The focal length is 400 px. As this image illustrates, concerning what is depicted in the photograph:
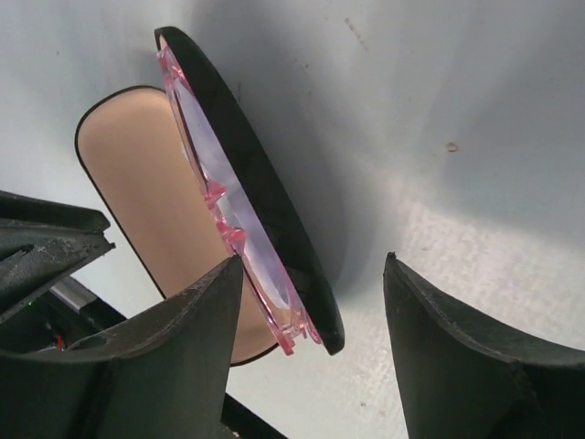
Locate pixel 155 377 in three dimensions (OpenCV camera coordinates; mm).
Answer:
(-24, 27, 69)

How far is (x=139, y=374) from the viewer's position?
63 mm

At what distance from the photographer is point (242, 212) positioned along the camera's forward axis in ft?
0.541

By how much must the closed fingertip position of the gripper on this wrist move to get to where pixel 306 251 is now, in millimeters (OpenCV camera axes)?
(-1, -3, 16)

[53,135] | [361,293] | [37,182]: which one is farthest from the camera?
[37,182]

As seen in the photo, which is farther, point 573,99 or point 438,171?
point 438,171

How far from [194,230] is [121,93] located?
0.080 metres

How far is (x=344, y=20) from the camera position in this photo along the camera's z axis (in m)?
0.153

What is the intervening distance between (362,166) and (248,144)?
0.168 ft

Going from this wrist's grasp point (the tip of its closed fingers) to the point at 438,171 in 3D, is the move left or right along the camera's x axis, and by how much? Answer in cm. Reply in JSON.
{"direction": "right", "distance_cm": 5.1}

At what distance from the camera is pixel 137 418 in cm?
6.4

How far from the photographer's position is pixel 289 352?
0.193m

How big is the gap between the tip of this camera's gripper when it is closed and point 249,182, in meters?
0.041

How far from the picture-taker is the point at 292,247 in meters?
0.162

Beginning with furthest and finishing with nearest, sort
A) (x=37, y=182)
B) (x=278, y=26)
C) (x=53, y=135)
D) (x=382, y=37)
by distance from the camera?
(x=37, y=182)
(x=53, y=135)
(x=278, y=26)
(x=382, y=37)

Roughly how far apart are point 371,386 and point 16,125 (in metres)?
0.341

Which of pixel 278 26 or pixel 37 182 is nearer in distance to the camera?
pixel 278 26

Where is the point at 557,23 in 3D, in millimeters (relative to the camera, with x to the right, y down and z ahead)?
(82, -61, 116)

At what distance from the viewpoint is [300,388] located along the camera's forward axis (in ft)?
0.861

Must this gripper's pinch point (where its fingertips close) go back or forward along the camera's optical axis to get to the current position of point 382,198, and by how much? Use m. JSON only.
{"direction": "forward", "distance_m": 0.024}

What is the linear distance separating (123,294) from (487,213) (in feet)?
1.006

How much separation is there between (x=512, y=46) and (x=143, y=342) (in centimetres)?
13.8

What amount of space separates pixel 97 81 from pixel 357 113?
0.180 meters

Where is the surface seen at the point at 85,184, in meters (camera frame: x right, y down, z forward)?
(-0.158, -0.027, 0.311)

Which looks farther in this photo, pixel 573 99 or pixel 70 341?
pixel 70 341

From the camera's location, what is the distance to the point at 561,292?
0.145 metres

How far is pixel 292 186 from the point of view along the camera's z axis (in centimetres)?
19.9
